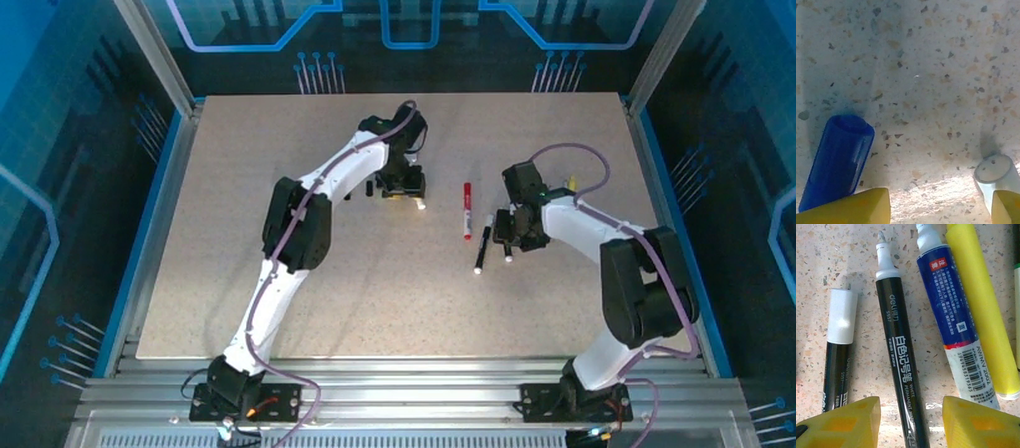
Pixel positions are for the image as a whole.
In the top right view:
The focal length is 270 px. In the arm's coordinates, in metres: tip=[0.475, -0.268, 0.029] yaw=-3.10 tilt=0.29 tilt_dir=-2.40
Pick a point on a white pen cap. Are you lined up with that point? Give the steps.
White pen cap: at (999, 174)
Going straight down, the gripper lands at: (933, 184)
Offset right in the picture ≈ 0.025 m
Offset up in the picture ≈ 0.003 m
Picture right, in the arm's axes = (cos(yaw), sin(yaw)) = (cos(-3.10), sin(-3.10)) = (-0.999, -0.042)
Picture up, in the arm's axes = (-sin(yaw), cos(yaw)) = (0.042, -0.999)
Move = offset right * picture right + offset up * picture up = 0.025 * (-0.999, -0.042) + 0.003 * (0.042, -0.999) = (-0.025, -0.004) m
Goal = tip + move = (0.475, -0.268) + (-0.025, -0.004) = (0.450, -0.272) m
Distance to move = sqrt((-0.025)^2 + (-0.004)^2) = 0.025 m
Lined up (within 0.02 m)? 0.025 >= 0.02, so no
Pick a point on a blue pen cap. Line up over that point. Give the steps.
Blue pen cap: at (839, 161)
Going straight down, the gripper lands at: (933, 184)
Offset right in the picture ≈ -0.031 m
Offset up in the picture ≈ 0.018 m
Picture right, in the arm's axes = (cos(yaw), sin(yaw)) = (cos(-3.10), sin(-3.10)) = (-0.999, -0.042)
Picture up, in the arm's axes = (-sin(yaw), cos(yaw)) = (0.042, -0.999)
Move = offset right * picture right + offset up * picture up = -0.031 * (-0.999, -0.042) + 0.018 * (0.042, -0.999) = (0.032, -0.017) m
Goal = tip + move = (0.475, -0.268) + (0.032, -0.017) = (0.507, -0.285) m
Distance to move = sqrt(0.032^2 + (-0.017)^2) = 0.036 m
Lined up before the move (within 0.02 m)? 0.036 >= 0.02, so no
